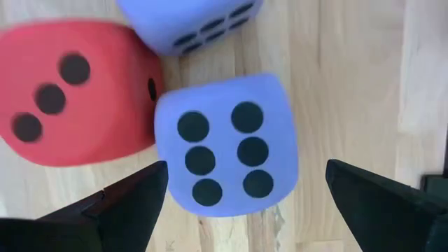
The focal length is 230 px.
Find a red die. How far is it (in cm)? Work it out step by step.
Location: (71, 92)
Edge pixels: (81, 19), (81, 164)
Size in the image = 164 − 19 = 145 px
Physical size ≈ 7.5 cm
Distance = focal length × physical size / size in the image = 230 × 7.5 / 145 = 11.9 cm
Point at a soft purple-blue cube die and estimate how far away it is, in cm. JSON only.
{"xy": [224, 143], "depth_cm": 12.4}
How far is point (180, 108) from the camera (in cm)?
12.2
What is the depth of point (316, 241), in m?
0.23
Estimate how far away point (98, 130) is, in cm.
11.9
